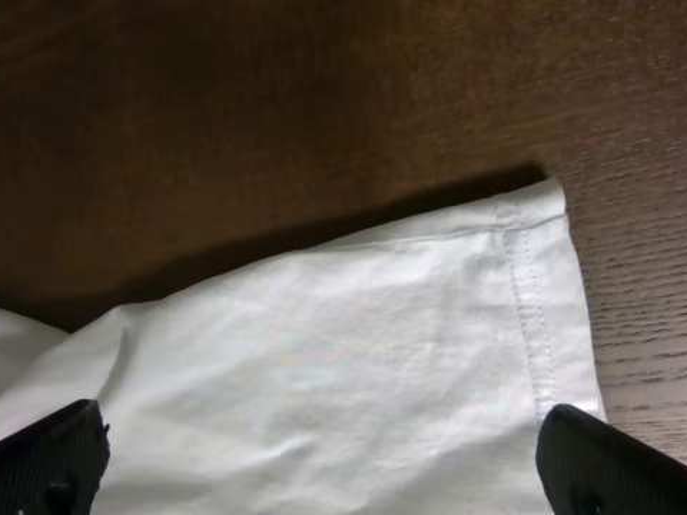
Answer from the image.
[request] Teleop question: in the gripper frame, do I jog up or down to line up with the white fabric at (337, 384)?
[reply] Down.
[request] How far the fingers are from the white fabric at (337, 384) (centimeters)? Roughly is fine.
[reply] 9 centimeters.
